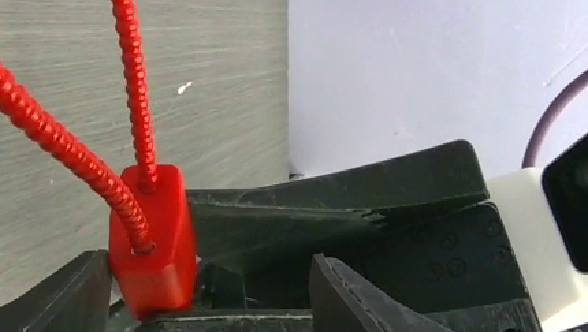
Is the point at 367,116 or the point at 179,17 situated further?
the point at 367,116

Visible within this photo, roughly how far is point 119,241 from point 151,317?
0.028 metres

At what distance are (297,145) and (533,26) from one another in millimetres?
327

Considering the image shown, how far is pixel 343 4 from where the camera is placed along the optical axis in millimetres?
789

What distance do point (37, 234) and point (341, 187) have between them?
23.0cm

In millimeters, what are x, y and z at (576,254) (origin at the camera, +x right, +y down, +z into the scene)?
(95, 31, 213)

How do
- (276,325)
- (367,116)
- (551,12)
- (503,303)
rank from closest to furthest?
1. (276,325)
2. (503,303)
3. (551,12)
4. (367,116)

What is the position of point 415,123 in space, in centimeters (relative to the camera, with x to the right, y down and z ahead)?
(15.5, -5.5, 80.4)

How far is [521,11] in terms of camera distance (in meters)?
0.741

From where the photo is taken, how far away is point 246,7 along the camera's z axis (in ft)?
2.116

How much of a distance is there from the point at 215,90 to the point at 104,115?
0.609ft

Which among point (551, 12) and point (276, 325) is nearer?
point (276, 325)

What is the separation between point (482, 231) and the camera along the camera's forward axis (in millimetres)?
213

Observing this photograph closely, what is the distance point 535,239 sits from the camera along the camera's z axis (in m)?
0.222

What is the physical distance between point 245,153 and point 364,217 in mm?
468

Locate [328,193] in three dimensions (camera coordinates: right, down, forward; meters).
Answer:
(0.011, 0.009, 0.203)

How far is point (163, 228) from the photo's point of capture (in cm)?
14.4

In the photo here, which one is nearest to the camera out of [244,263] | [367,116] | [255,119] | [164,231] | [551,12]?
[164,231]

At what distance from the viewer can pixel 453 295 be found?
0.207m

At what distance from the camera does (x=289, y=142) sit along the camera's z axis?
854mm

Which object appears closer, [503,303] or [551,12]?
[503,303]

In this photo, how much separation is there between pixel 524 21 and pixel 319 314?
2.273 ft

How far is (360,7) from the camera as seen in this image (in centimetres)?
78.4
